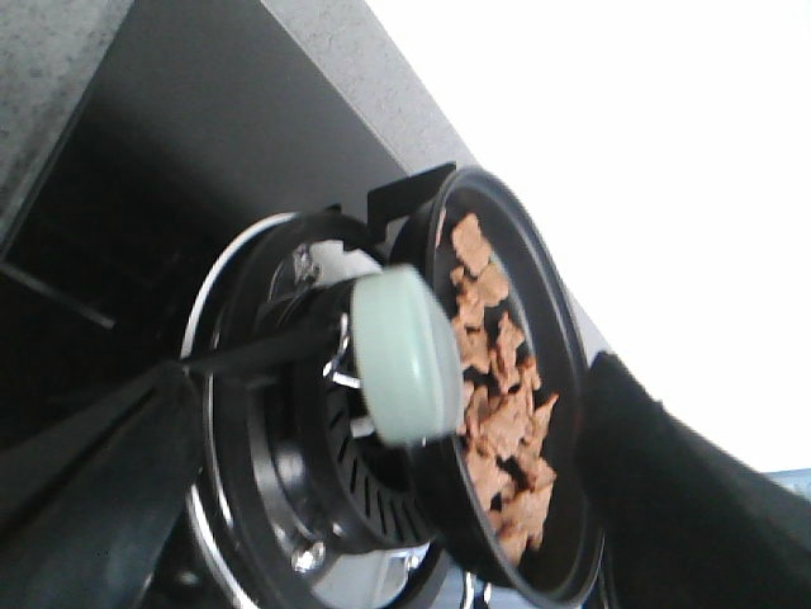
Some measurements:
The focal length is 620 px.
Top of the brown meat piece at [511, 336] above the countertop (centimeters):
6.8
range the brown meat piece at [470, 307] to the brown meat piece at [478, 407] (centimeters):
4.5
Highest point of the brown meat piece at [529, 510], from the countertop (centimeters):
7.1
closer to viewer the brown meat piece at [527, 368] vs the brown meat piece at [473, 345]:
brown meat piece at [473, 345]
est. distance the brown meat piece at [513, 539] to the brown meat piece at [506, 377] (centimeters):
6.5
